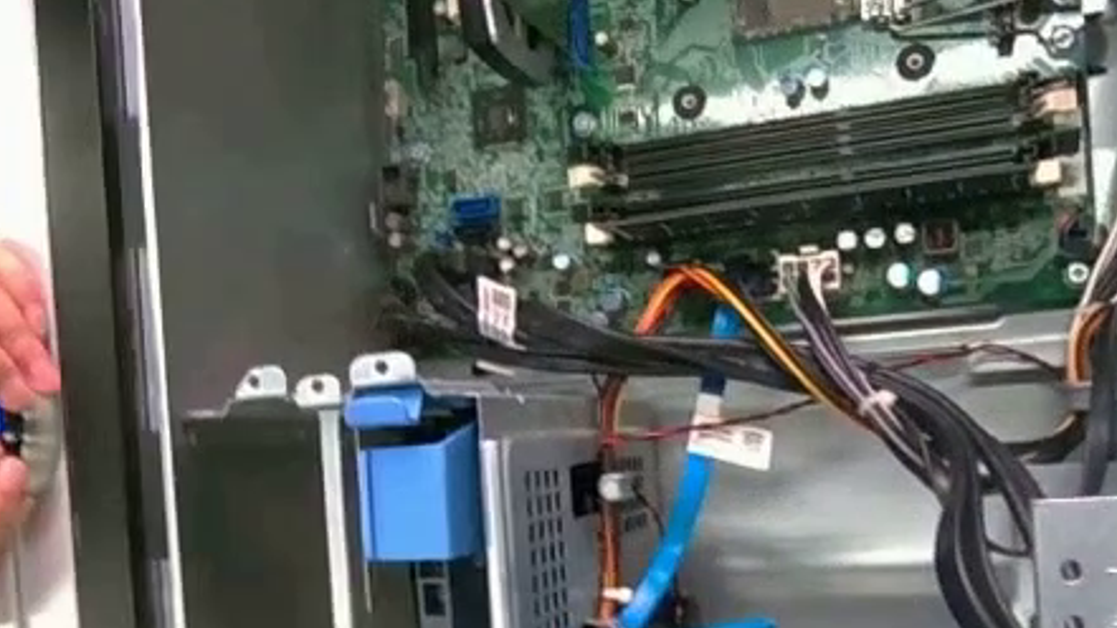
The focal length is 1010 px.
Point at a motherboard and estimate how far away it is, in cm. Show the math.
Location: (771, 51)
Edges: (386, 74), (1082, 74)
Size in pixels = 1082 - 386 = 696 px
Physical size ≈ 24.6 cm
Distance from the camera = focal length × physical size / size in pixels = 1010 × 24.6 / 696 = 35.7 cm
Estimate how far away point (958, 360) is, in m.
0.33
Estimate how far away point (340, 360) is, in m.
0.35
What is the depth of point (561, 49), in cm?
34.5
